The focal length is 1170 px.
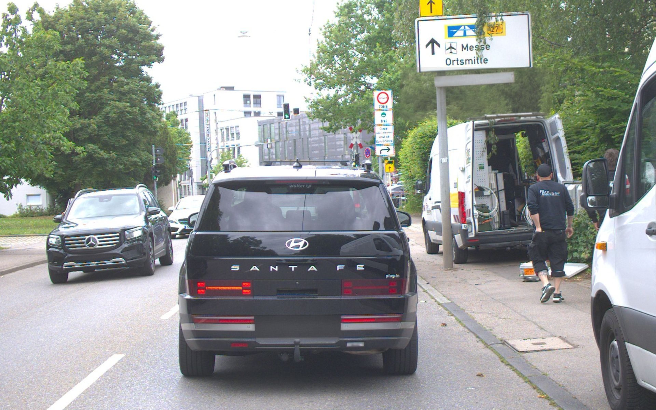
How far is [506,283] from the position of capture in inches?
688

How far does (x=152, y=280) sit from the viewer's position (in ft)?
65.4

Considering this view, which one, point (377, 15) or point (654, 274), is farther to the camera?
point (377, 15)

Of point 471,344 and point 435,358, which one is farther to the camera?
point 471,344

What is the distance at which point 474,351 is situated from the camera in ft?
36.4

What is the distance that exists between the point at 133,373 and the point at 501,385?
299cm

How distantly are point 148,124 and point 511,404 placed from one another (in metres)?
51.6

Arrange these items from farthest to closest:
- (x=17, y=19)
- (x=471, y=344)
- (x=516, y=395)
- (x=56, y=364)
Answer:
(x=17, y=19), (x=471, y=344), (x=56, y=364), (x=516, y=395)

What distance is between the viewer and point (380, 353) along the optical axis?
839 cm

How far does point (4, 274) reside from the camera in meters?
24.9

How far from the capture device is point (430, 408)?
8173 millimetres

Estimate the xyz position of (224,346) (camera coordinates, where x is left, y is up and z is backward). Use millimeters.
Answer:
(719, -1034, -8350)

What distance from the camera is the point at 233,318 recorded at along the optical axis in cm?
835

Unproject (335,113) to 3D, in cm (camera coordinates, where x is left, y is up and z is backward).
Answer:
(-48, 457, -6139)

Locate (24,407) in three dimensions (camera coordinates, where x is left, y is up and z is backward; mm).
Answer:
(2116, -1437, -8206)

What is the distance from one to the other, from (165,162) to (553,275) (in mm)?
53345

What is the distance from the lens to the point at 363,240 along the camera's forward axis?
8.36 m

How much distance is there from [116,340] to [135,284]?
742 cm

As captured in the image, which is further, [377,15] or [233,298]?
[377,15]

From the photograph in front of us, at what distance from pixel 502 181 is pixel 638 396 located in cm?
1429

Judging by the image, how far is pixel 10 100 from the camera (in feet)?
111

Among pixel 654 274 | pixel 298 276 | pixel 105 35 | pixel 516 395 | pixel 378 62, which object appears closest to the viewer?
pixel 654 274

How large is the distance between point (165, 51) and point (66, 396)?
5036 cm
